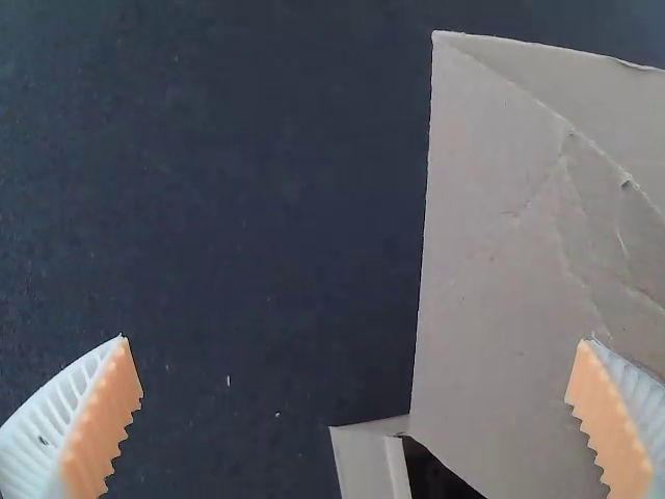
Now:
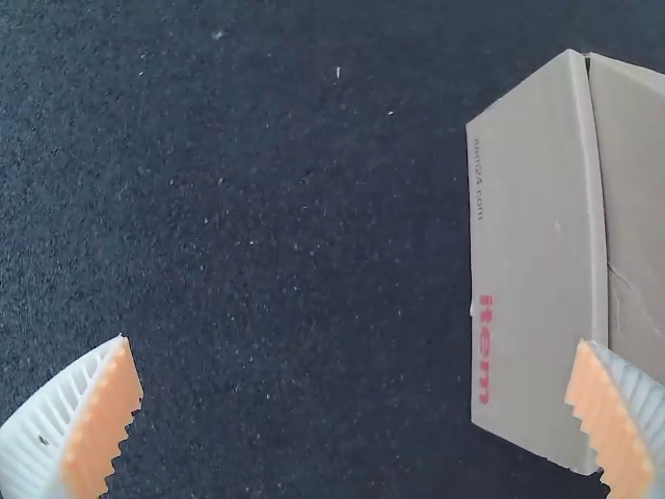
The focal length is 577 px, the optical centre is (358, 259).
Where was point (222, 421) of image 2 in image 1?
out of view
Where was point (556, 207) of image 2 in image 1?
out of view
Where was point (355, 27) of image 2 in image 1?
[241, 332]
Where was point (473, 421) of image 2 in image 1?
out of view
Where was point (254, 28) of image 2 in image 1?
[151, 340]
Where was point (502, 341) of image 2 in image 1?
out of view
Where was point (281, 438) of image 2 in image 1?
out of view
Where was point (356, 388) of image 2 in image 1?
out of view
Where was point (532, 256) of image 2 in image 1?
out of view
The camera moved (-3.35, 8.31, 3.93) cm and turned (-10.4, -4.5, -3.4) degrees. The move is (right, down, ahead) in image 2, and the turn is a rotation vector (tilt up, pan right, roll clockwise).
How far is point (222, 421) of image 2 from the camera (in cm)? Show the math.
In image 1: out of view, so can't triangulate
Depth ≈ 20.7 cm
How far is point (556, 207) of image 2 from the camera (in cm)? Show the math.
In image 1: out of view, so can't triangulate
Depth ≈ 15.7 cm
